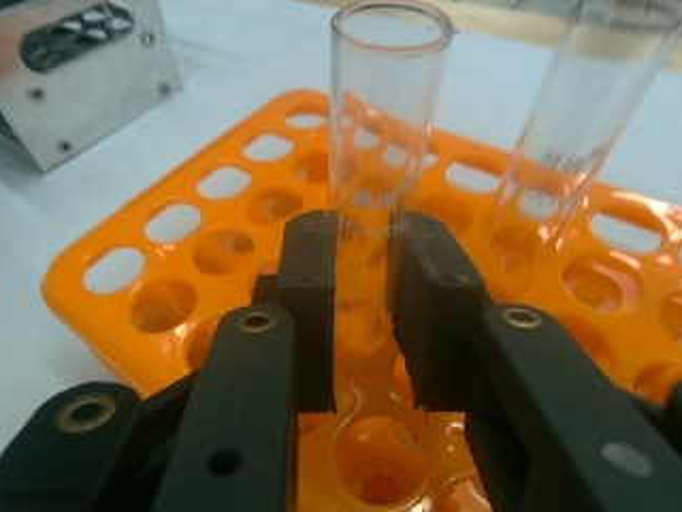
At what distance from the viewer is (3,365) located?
0.541 feet

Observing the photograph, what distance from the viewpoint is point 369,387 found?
0.091 m

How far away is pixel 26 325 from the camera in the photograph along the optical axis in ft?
0.578

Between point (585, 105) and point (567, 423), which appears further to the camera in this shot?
point (585, 105)

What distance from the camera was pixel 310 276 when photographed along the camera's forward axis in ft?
0.257

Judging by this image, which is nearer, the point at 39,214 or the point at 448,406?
the point at 448,406

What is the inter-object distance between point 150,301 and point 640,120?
252 millimetres

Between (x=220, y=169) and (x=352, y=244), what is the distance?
0.308 feet

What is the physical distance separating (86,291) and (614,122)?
0.417 ft

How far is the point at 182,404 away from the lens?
7.0 centimetres

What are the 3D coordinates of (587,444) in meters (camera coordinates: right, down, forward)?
(0.026, 0.020, 0.050)

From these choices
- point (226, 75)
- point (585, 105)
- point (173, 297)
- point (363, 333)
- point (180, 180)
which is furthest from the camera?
point (226, 75)

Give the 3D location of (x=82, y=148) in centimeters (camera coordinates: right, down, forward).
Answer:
(-14.3, -5.9, 25.0)

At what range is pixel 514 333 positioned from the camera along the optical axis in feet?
0.229

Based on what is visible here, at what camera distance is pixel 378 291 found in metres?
0.090

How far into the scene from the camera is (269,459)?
4.8 cm

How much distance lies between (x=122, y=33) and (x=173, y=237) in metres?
0.163

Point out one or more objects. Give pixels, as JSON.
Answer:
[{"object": "glass tube", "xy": [384, 137]}]
